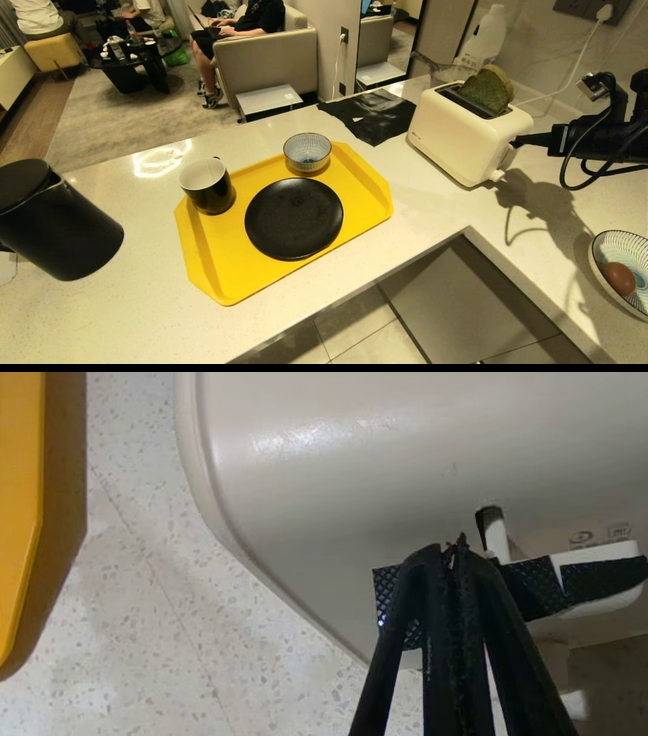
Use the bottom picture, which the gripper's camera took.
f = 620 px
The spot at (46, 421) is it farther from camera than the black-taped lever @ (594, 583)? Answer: yes
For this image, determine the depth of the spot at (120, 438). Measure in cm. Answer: roughly 36.5 centimeters
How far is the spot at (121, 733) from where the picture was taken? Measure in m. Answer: roughly 0.303 meters
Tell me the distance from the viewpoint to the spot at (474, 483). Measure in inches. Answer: roughly 4.5 inches
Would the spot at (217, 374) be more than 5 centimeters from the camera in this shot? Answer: yes
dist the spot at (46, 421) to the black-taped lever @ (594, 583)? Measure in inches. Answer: roughly 13.8 inches
